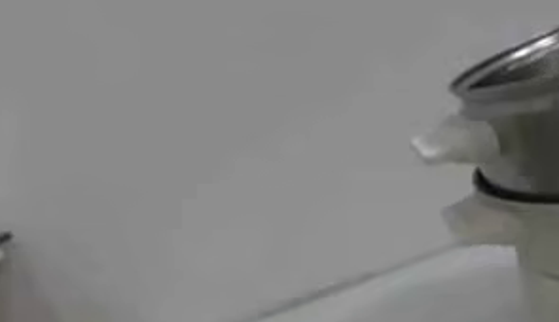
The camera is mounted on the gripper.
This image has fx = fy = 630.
Please tell me the depth of the spot at [349, 169] as seen from the camera.
About 0.764 meters from the camera.
1.4 meters — is the spot at [78, 241] closer than that to the camera?
Yep
Say the depth of the spot at [535, 139].
Maybe 0.362 meters.
In this picture, how far from the camera is the spot at [90, 178]?
The camera is 0.766 meters from the spot at [90, 178].
Tell me the distance between the camera and the spot at [158, 122].
0.756 meters from the camera.
i need the depth for the spot at [484, 213]
The camera is 0.421 meters from the spot at [484, 213].
Estimate how far from the lens the spot at [211, 95] is.
0.752 meters or so.
Straight-line distance, the spot at [211, 95] to the spot at [484, 213]?
Roughly 0.410 meters in a straight line.
